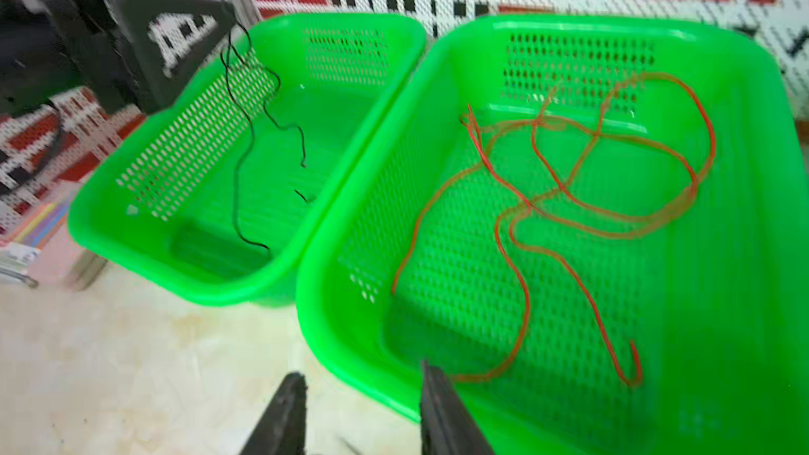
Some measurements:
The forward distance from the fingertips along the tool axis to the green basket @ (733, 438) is 4.3 cm.
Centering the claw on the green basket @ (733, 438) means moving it 18.3 cm to the right and 9.1 cm down.
